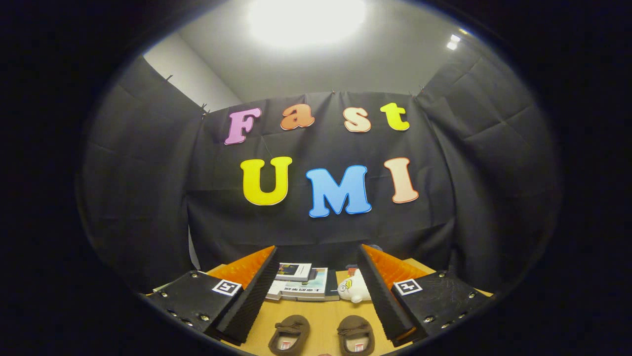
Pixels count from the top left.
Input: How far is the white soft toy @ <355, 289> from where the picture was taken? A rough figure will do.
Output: 42 centimeters
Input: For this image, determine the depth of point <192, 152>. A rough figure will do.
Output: 94 centimeters
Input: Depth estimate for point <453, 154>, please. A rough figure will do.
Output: 75 centimeters
